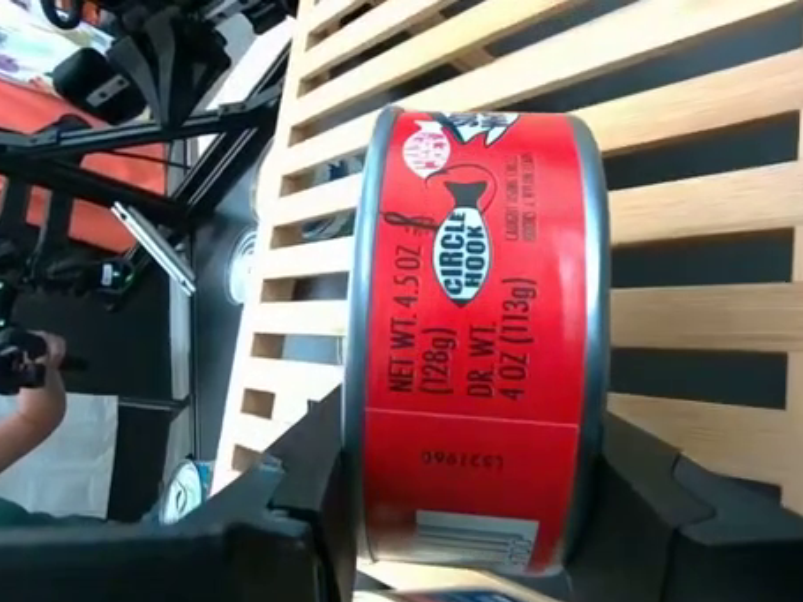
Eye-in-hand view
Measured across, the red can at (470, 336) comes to 1.4 inches.
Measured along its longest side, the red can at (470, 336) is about 2.9 inches.
